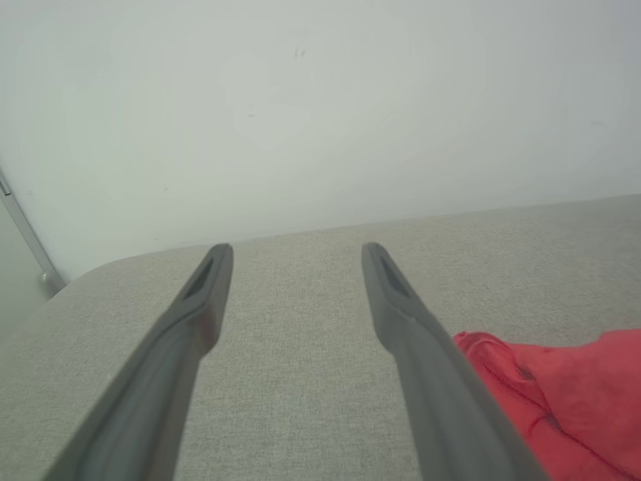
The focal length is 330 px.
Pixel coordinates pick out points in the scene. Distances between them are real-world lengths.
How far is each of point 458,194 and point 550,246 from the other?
33.9 cm

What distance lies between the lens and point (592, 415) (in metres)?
0.167

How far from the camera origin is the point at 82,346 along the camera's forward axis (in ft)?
1.079

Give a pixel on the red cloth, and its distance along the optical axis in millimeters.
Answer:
(619, 394), 165 millimeters

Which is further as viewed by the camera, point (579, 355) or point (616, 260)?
point (616, 260)

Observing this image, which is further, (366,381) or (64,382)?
(64,382)

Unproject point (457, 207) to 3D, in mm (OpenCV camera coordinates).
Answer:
(293, -72, 701)

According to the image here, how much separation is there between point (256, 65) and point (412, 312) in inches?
24.06

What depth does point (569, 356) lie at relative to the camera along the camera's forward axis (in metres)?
0.179

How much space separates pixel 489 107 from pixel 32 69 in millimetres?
868

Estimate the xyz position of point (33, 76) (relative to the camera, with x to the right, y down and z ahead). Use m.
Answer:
(-0.549, -0.314, 0.575)

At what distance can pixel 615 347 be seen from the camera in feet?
0.589

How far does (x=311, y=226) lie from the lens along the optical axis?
2.364 ft

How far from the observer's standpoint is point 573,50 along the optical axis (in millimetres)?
557

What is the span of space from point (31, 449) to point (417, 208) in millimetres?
674

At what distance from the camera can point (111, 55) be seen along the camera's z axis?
1.838 feet

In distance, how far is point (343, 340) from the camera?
0.936 feet

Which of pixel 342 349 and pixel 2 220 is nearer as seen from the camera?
pixel 342 349
